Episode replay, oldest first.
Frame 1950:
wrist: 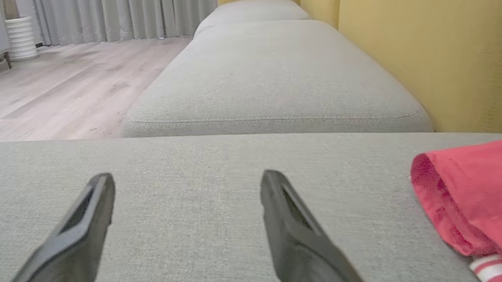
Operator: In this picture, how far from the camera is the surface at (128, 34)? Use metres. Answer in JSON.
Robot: {"value_m": 3.64}
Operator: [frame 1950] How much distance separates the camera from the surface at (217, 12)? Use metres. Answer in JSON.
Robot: {"value_m": 2.21}
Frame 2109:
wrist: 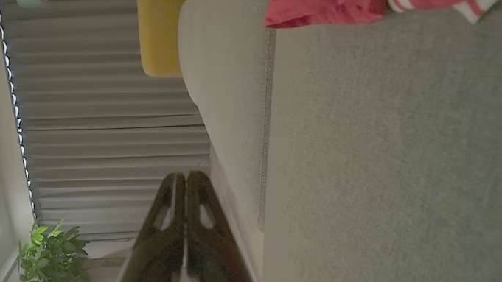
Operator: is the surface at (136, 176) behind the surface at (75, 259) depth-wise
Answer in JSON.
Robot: {"value": true}
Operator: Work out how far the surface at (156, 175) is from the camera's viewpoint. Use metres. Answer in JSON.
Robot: {"value_m": 3.89}
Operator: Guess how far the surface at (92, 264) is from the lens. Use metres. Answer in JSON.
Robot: {"value_m": 3.37}
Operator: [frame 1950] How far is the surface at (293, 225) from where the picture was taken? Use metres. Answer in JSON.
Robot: {"value_m": 0.09}
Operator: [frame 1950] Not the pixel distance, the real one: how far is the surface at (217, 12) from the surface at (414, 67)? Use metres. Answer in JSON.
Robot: {"value_m": 1.64}
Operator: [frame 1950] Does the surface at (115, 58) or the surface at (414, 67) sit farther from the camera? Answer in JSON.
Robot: {"value": "surface at (115, 58)"}
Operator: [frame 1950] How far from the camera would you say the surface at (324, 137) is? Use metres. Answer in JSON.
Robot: {"value_m": 0.46}
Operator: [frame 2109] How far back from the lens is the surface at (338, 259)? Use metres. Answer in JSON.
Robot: {"value_m": 0.24}
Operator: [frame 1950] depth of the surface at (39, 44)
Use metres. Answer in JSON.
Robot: {"value_m": 3.62}
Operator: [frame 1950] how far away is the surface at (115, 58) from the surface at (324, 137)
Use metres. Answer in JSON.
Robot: {"value_m": 2.74}
